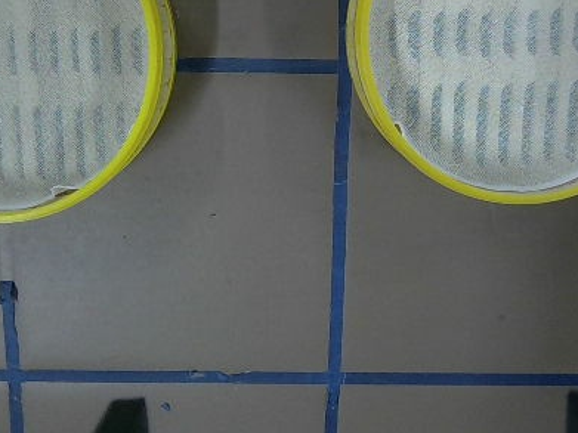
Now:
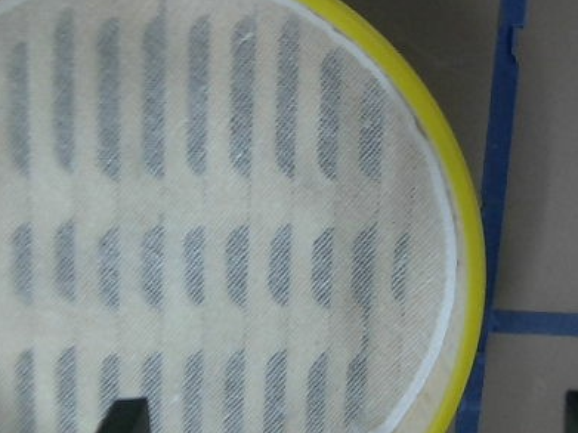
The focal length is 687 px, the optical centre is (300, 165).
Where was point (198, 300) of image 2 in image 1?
[534, 52]
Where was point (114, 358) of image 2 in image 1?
[487, 87]
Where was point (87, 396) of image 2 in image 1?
[471, 110]
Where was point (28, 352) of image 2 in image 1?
[440, 85]
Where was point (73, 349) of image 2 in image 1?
[465, 82]
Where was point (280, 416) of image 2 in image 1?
[577, 117]
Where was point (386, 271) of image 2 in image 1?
out of view
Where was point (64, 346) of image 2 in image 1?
[460, 81]
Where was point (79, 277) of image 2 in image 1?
[469, 40]
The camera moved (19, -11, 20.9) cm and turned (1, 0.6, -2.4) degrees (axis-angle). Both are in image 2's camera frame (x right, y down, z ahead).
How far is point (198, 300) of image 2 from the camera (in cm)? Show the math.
Match in image 1: (534, 52)
Lens distortion: small
Without the rotation = (534, 52) rotated by (-1, -0.6, 2.4) degrees = (530, 74)
Disparity in x = 530 − 198 = 332 px
Pixels from centre = 530 − 300 = 230 px
Depth = (focal length × move right − pixels from centre × move ahead) / disparity = (687 × 19 − 230 × 20.9) / 332 = (13053 − 4807) / 332 = 8246 / 332 = 24.8 cm
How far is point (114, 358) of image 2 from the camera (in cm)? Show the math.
Match in image 1: (487, 87)
Lens distortion: small
Without the rotation = (487, 87) rotated by (-1, -0.6, 2.4) degrees = (482, 107)
Disparity in x = 482 − 114 = 368 px
Pixels from centre = 482 − 300 = 182 px
Depth = (focal length × move right − pixels from centre × move ahead) / disparity = (687 × 19 − 182 × 20.9) / 368 = (13053 − 3803.8) / 368 = 9249.2 / 368 = 25.1 cm
